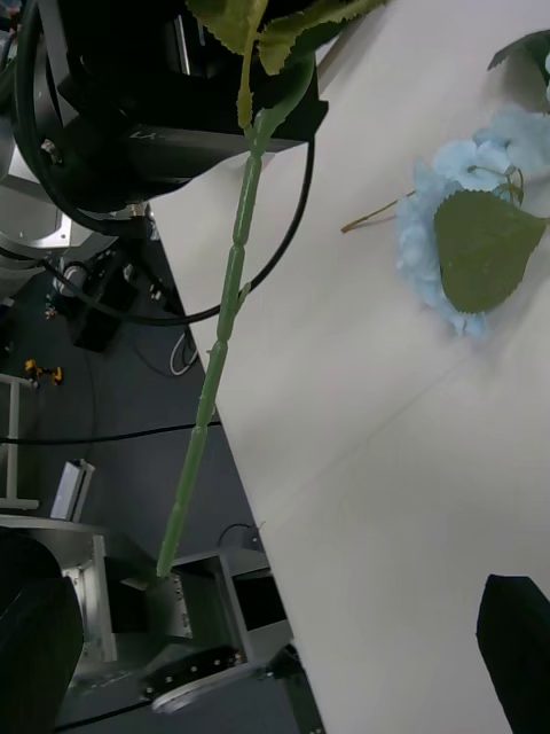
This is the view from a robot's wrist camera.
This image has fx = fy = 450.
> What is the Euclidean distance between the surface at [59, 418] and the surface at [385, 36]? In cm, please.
283.1 centimeters
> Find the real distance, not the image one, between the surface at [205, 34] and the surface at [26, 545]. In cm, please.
45.1 centimeters
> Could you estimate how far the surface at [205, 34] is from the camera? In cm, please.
16.6 centimeters
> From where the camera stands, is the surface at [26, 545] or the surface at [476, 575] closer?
the surface at [476, 575]
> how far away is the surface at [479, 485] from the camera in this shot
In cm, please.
33.4 centimeters
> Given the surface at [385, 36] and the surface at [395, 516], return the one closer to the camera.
the surface at [395, 516]
